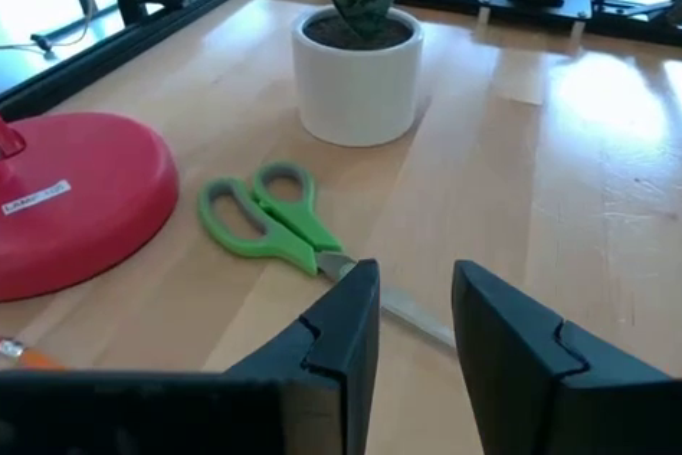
Input: The scissors seen at [271, 221] on the left side of the tool? Return JSON.
Output: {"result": true}
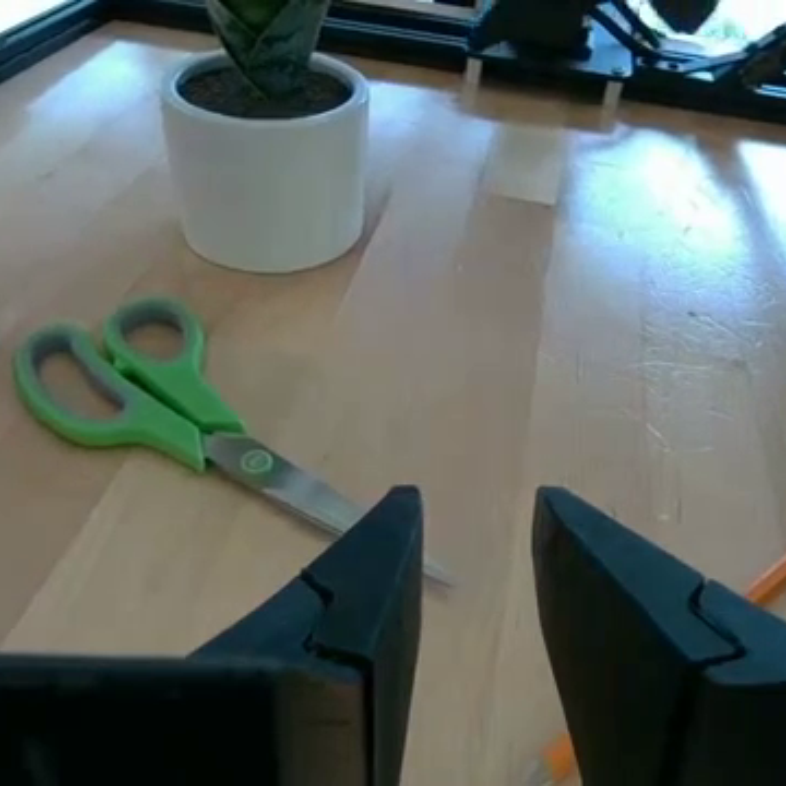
Input: The green-handled scissors seen at [162, 407] on the left side of the tool? Return JSON.
Output: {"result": true}
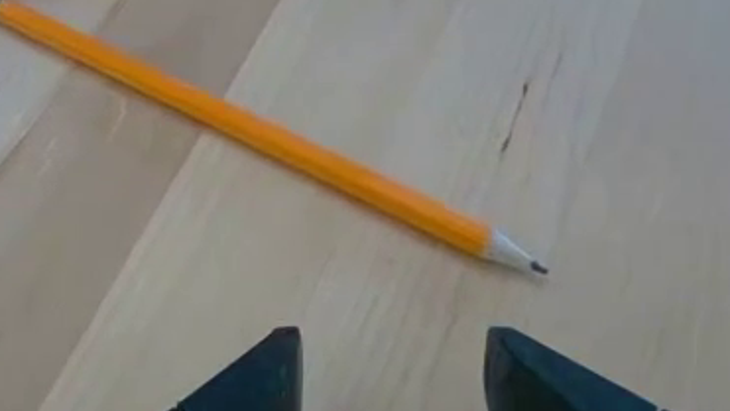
Input: The orange pencil seen at [250, 128] on the left side of the tool? Return JSON.
Output: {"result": true}
